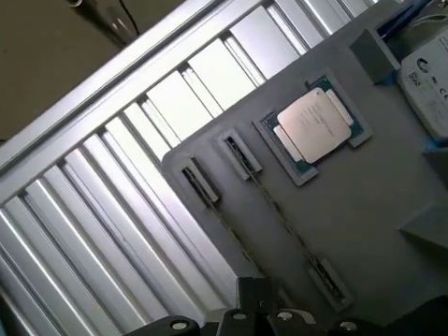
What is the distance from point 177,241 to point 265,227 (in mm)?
68

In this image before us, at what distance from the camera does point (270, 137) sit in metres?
0.26

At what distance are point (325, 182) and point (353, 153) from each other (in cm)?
2.9

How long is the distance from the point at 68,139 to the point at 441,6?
25.6 centimetres

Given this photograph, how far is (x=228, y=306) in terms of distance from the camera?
279mm

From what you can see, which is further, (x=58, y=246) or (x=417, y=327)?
(x=58, y=246)

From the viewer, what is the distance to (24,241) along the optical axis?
0.29 metres

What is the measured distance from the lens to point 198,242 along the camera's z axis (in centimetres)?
27.9

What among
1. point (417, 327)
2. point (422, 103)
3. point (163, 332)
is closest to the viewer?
point (163, 332)

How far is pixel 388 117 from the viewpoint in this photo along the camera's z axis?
265mm

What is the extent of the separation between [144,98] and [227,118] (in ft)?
0.22

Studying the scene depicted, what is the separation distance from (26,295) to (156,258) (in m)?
0.11

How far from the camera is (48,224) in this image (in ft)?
0.95

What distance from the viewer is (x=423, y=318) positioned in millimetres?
225

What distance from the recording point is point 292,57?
0.28 meters

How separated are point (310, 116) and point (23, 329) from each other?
0.901ft

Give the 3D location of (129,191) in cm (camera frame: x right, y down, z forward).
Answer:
(-7.3, 1.8, 28.3)

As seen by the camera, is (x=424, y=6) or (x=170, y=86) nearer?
(x=424, y=6)

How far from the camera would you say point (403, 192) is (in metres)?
0.27

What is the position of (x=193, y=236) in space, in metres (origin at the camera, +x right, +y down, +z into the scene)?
(-0.024, 0.052, 0.280)

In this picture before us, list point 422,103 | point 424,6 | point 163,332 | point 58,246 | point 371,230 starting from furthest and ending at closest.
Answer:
point 58,246 > point 371,230 > point 422,103 > point 424,6 > point 163,332

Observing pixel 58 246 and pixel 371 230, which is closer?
pixel 371 230

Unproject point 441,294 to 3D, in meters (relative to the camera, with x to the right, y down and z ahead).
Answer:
(0.159, 0.092, 0.262)
